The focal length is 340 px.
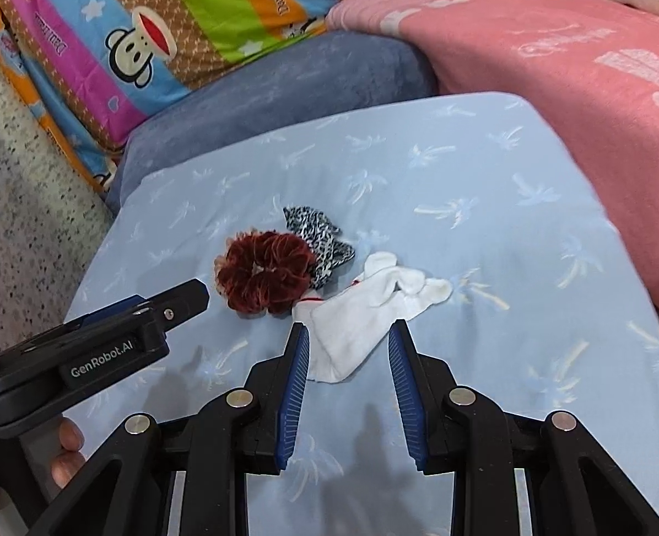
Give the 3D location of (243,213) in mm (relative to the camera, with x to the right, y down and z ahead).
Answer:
(-98, -62, 379)

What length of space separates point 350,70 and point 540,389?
2.188ft

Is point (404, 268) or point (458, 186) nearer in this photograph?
point (404, 268)

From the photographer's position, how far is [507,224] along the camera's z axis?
0.842 ft

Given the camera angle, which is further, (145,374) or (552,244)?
(145,374)

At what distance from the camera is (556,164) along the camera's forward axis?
0.277 meters

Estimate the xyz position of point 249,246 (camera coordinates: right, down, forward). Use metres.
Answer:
(-0.069, -0.018, 0.291)

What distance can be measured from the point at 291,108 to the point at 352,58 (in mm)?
188

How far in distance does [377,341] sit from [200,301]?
123 mm

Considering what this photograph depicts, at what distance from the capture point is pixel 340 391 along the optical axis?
0.221 meters

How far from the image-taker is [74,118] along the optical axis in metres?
0.668

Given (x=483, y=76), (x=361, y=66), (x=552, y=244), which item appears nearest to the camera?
(x=552, y=244)

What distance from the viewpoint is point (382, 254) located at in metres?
0.275

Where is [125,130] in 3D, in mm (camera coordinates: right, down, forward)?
(-591, -382, 793)

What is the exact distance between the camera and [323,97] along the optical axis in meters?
0.619

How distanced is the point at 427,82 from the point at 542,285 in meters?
0.618

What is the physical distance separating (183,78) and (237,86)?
0.622 ft

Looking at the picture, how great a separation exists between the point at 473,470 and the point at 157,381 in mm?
294

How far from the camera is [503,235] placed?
0.824 feet

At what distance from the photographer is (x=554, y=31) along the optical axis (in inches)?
14.82

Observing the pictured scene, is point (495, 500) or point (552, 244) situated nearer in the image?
point (495, 500)

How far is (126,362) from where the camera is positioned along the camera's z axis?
10.7cm

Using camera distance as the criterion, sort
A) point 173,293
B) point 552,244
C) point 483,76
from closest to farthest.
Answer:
point 173,293
point 552,244
point 483,76
